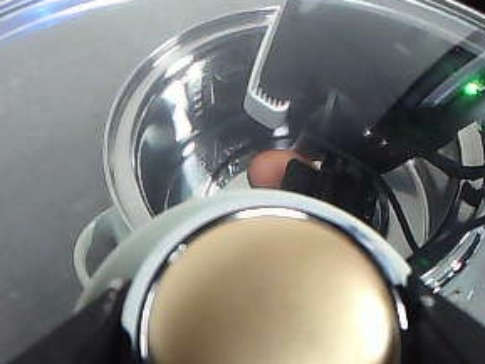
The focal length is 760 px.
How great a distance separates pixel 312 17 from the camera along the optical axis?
20.5 cm

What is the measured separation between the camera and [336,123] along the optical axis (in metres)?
0.218

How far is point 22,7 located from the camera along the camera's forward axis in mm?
187

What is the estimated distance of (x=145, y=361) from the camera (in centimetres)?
11.0

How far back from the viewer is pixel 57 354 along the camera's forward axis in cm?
10.2

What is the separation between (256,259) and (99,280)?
3.7cm

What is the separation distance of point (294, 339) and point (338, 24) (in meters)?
0.119

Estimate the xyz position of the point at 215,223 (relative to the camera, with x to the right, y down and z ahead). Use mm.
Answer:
(-4, 6, 117)

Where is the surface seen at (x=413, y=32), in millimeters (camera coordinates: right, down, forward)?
(47, -41, 206)

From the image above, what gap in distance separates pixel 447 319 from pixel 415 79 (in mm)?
113

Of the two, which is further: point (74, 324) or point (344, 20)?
point (344, 20)

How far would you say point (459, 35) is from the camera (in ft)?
0.669

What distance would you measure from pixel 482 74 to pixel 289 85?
5.3cm

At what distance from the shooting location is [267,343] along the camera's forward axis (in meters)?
0.108

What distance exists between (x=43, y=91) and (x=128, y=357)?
0.101 m

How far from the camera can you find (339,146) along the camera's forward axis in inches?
8.74

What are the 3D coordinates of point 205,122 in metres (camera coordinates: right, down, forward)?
(-0.010, -0.017, 0.213)

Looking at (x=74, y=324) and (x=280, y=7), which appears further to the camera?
(x=280, y=7)

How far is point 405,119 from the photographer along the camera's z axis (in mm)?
217
